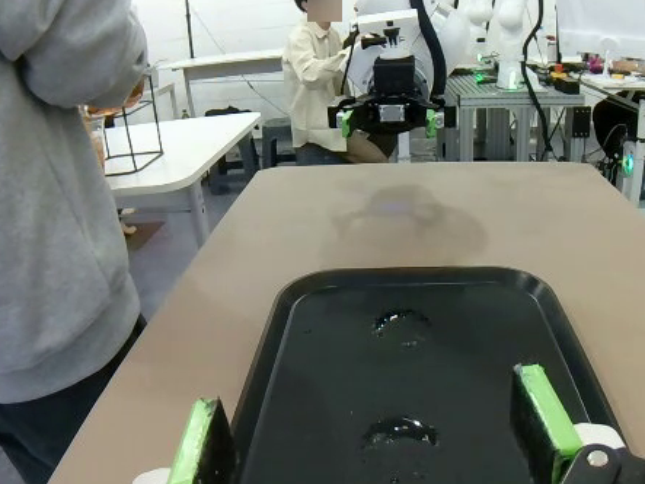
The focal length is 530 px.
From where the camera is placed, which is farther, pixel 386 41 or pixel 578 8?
pixel 578 8

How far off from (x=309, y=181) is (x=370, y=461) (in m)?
0.576

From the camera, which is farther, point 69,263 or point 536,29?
point 536,29

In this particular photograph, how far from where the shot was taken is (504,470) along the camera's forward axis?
306 millimetres

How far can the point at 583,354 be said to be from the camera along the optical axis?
1.240 ft

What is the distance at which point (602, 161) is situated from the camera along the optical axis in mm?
2567

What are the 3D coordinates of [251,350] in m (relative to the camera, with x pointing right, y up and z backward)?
(-0.063, -0.095, -0.456)

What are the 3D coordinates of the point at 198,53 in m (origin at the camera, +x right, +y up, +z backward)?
(-0.959, 1.433, -3.793)

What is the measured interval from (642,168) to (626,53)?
0.617 m

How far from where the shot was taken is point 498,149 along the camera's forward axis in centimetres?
268.4

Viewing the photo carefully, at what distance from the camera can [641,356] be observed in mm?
386

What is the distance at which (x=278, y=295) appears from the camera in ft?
1.659

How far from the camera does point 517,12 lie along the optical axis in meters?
2.116

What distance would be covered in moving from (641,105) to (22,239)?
2.562 meters

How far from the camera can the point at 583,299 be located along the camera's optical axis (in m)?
0.476

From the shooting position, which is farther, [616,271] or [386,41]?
[386,41]

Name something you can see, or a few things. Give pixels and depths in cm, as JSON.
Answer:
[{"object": "tray", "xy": [297, 298], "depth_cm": 52.3}]

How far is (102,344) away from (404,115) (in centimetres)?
43.5
